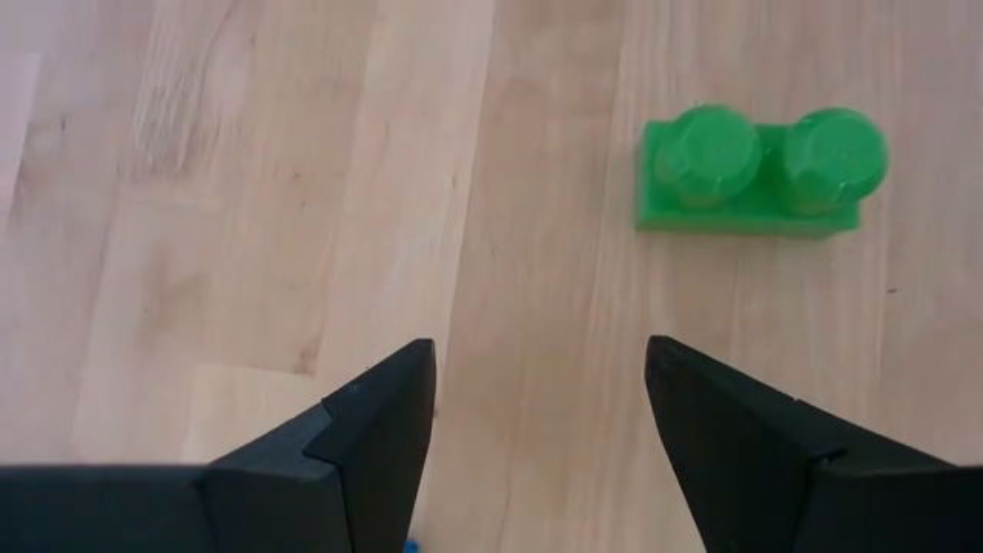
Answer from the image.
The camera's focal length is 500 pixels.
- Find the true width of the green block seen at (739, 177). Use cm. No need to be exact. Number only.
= 3
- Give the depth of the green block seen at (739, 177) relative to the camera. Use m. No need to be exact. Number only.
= 0.13
